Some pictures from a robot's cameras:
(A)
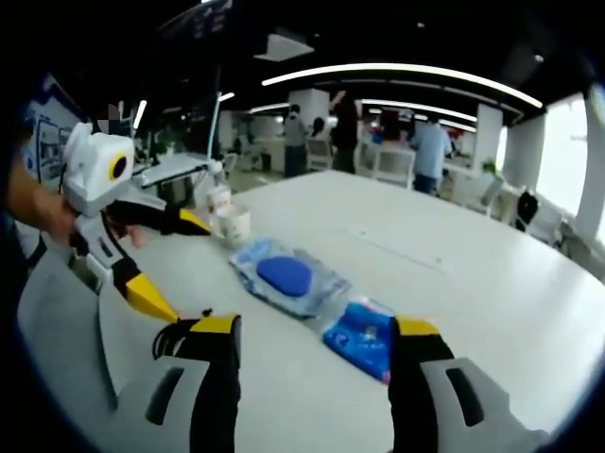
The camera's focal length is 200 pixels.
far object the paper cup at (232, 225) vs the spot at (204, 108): The spot at (204, 108).
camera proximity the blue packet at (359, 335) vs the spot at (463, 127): The blue packet at (359, 335).
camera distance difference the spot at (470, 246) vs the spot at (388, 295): 13.3 centimetres.
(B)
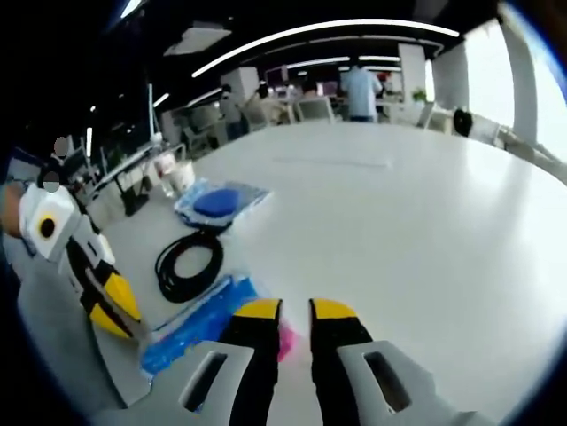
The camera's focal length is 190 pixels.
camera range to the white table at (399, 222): 22.4 centimetres.
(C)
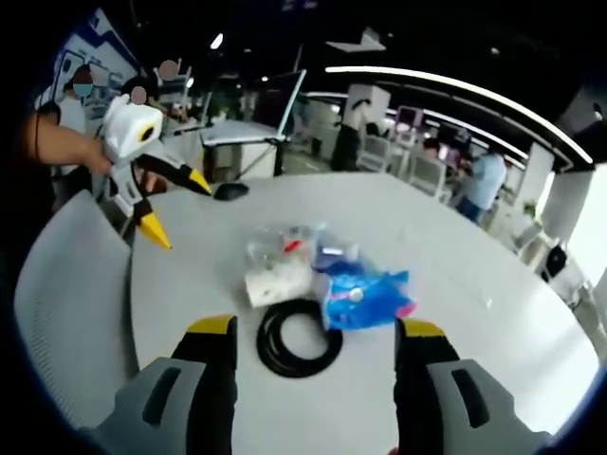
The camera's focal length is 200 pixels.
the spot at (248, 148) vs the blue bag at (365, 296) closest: The blue bag at (365, 296).
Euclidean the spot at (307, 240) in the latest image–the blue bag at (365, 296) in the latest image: 11.7 centimetres.
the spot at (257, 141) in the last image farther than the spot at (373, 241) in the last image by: 11.8 centimetres.
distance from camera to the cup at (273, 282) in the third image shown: 23.1 centimetres.
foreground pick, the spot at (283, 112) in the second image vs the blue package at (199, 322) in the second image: The blue package at (199, 322) in the second image.
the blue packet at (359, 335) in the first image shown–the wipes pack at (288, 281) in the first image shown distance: 14.3 centimetres.
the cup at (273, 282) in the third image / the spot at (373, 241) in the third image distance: 28.8 centimetres.
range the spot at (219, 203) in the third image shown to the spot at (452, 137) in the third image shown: 343.8 centimetres.
